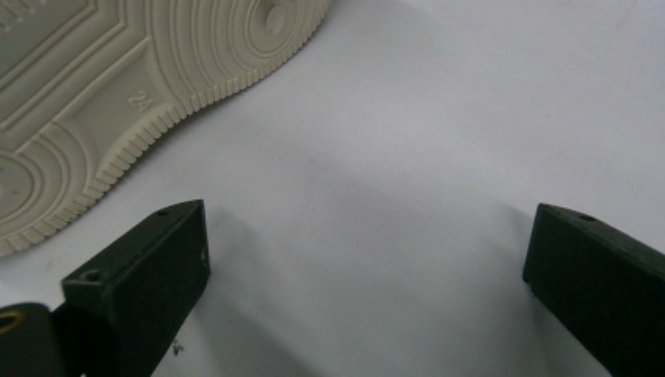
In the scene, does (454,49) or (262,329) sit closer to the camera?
(262,329)

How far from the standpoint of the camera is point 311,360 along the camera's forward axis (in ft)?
0.28

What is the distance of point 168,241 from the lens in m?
0.07

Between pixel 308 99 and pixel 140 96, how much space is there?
60 mm

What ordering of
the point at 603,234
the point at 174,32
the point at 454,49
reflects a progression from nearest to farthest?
the point at 603,234
the point at 174,32
the point at 454,49

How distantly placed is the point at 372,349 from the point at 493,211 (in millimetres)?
58

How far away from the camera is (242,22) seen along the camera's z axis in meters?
0.12

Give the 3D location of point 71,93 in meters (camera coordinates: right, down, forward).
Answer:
(-0.075, -0.027, 0.097)

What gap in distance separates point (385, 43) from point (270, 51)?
0.160ft

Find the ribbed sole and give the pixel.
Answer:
[118,77]

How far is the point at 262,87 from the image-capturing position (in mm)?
142

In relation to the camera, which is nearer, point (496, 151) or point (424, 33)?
point (496, 151)

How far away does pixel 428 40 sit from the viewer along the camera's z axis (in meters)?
0.14

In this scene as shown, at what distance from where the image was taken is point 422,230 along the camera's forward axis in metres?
0.11

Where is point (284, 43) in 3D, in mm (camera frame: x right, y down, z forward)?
(-20, -60, 142)

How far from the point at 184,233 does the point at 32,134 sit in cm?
6.2

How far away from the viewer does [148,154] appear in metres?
0.13

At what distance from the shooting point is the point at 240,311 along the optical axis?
8.8 centimetres
